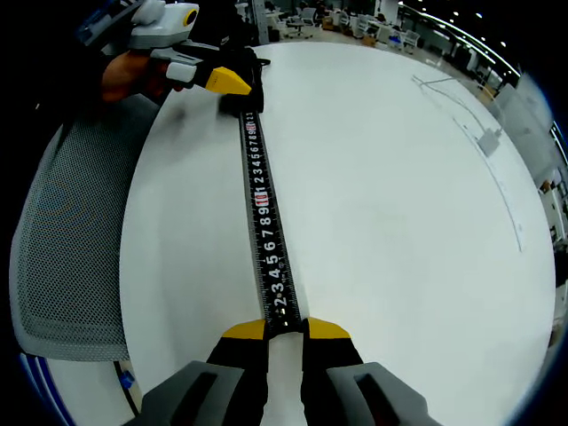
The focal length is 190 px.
Q1. Depth of the blade at (264,222) from the viewer? [millimeters]
A1. 132 millimeters

Q2. Judging from the image, how far is the blade at (264,222) from the surface at (398,226)? [millimeters]
A2. 115 millimeters

Q3. Say the depth of the surface at (366,123). [millimeters]
A3. 190 millimeters

Q4. Work out whether the surface at (425,179) or the surface at (350,282) is the more distant one.
A4. The surface at (425,179)

Q5. Guess how far the surface at (299,299) is from the lens. [millimeters]
A5. 130 millimeters

Q6. How far is the surface at (398,226) from me, looking through this camera? [millimeters]
A6. 144 millimeters

Q7. The surface at (443,203) is how far from the camera? [millimeters]
A7. 149 millimeters

Q8. Not the pixel distance, the real one: how far is the surface at (425,179) from the surface at (299,299)? [millimeters]
A8. 180 millimeters

